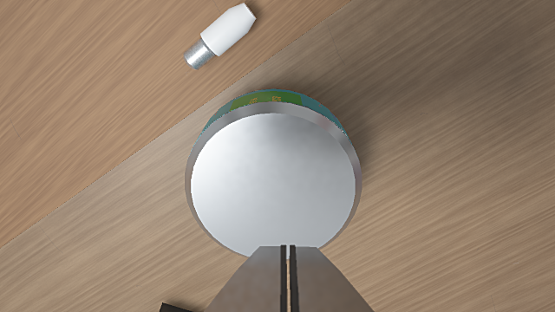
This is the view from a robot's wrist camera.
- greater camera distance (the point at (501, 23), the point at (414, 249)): point at (414, 249)
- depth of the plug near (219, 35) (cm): 17.5
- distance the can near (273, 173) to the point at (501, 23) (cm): 13.2
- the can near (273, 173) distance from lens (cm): 17.7
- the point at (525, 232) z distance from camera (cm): 23.0
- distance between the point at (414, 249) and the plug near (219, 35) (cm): 16.7
